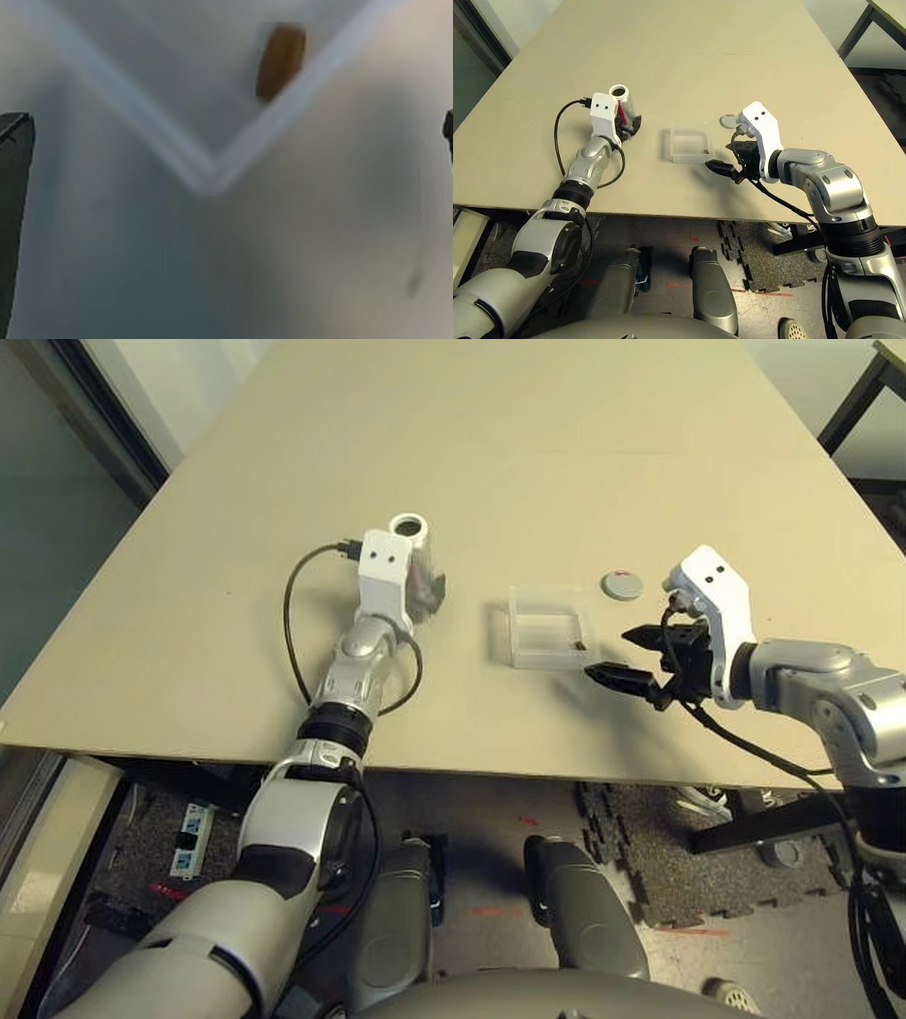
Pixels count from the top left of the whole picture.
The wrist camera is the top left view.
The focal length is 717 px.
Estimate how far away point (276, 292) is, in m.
0.152
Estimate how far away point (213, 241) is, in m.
0.158
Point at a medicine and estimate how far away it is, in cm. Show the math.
Position in the image: (279, 60)
Opposite edges: (271, 101), (291, 24)
Span in pixels = √((291 − 271)² + (101 − 24)²) = 80 px
Physical span ≈ 1.9 cm
Distance = focal length × physical span ÷ span in pixels = 717 × 1.9 ÷ 80 = 17.0 cm
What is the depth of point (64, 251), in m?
0.162
